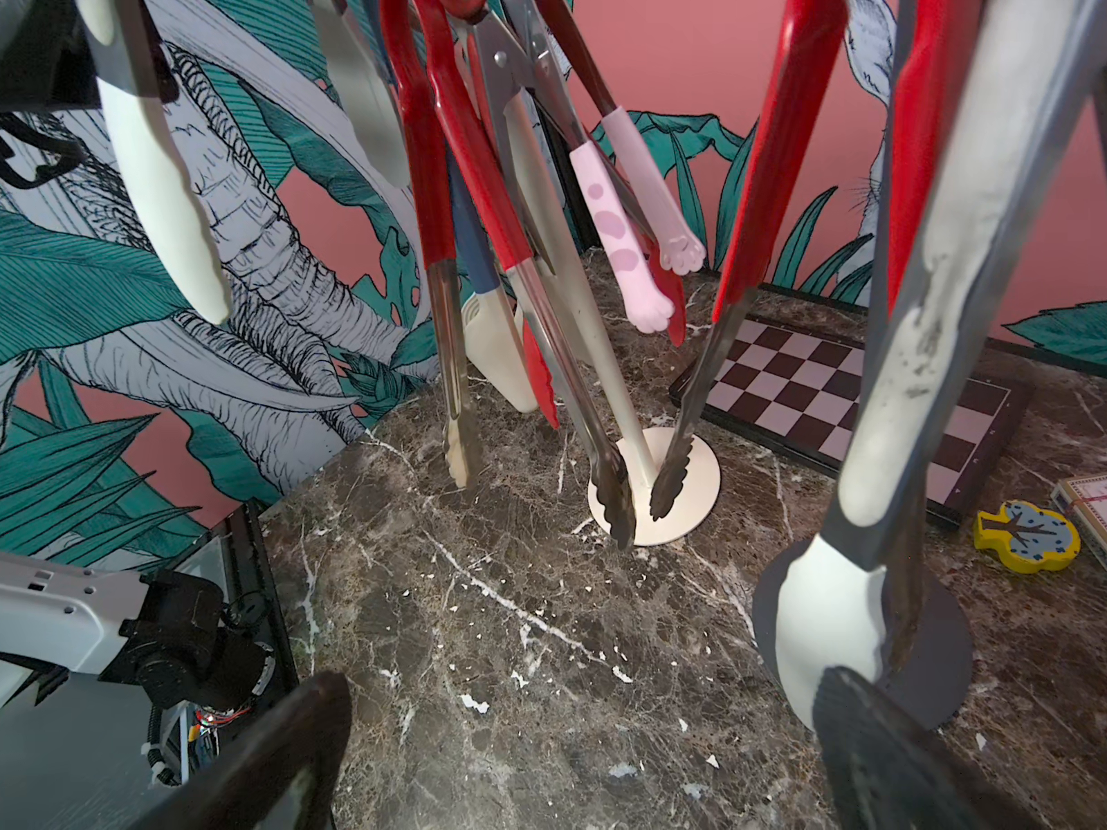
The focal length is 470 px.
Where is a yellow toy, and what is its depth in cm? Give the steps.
Position in the image: (1030, 534)
Edge pixels: (1014, 570), (1037, 507)
Size in pixels = sqrt((1037 - 1014)^2 + (570 - 507)^2) = 67 px
Actual size ≈ 5.0 cm
Depth = focal length * actual size / size in pixels = 470 * 5.0 / 67 = 35.1 cm
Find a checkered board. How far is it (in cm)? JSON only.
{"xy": [785, 390], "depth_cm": 47.6}
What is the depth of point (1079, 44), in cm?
6.9
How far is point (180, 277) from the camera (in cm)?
19.1
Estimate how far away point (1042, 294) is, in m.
0.441
